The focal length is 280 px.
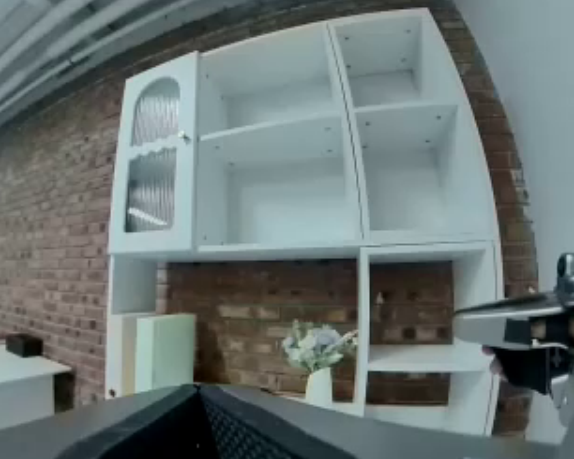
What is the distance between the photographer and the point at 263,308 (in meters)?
0.937

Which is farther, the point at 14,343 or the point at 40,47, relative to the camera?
the point at 40,47

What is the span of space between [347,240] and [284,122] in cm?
33.3

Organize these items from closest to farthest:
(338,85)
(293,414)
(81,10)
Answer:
(293,414) < (338,85) < (81,10)

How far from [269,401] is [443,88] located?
0.889m

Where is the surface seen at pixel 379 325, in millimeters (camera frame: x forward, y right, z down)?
(870, 293, 286)

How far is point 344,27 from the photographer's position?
0.755 meters

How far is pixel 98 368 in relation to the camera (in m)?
0.985

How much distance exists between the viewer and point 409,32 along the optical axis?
0.778m

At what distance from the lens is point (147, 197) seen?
2.421 feet

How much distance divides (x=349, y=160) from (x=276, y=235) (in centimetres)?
34.6

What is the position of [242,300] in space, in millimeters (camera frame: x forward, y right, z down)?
(952, -144, 246)

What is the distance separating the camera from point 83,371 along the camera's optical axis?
989 millimetres

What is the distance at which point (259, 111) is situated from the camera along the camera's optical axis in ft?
3.268

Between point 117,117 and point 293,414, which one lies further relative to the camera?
point 117,117

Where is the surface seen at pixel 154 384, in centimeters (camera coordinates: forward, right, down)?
(62.4, -32.6, 41.6)

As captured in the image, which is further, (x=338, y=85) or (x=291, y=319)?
(x=291, y=319)

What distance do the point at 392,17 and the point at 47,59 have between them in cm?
177.8

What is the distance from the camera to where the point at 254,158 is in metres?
0.895

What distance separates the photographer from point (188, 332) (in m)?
0.823

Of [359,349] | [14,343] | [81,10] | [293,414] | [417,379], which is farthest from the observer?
[81,10]

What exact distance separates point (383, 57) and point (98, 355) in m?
1.610

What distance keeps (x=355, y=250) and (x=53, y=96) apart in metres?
2.120
